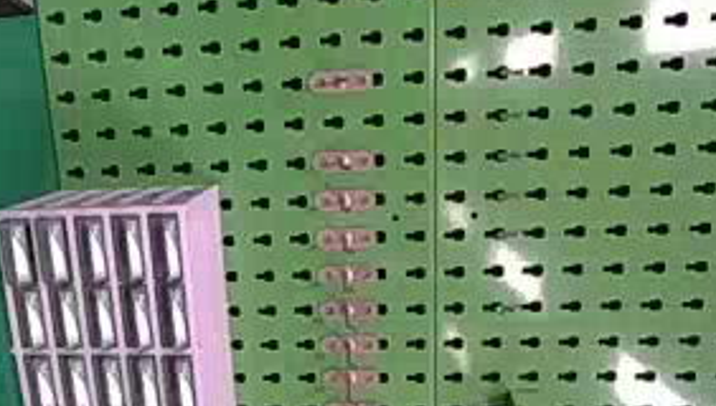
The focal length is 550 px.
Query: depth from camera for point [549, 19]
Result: 67.4 cm
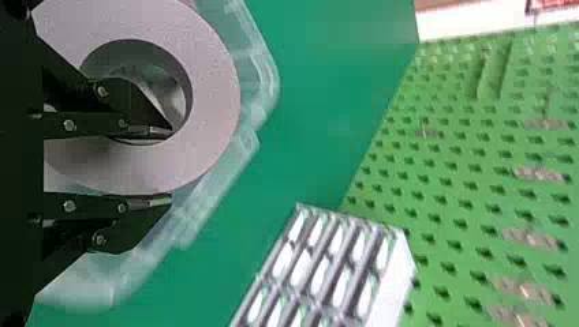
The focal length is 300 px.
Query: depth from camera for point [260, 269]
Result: 55.6 cm
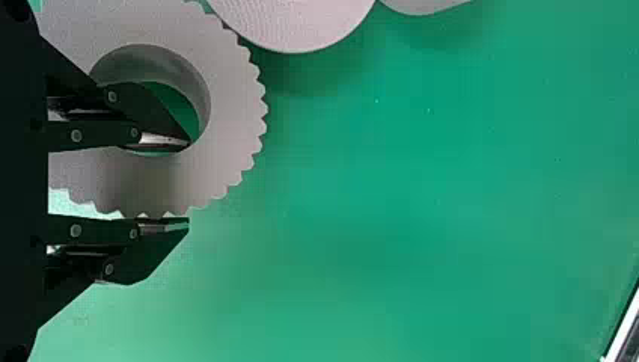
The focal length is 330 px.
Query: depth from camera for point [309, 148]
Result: 24.1 cm
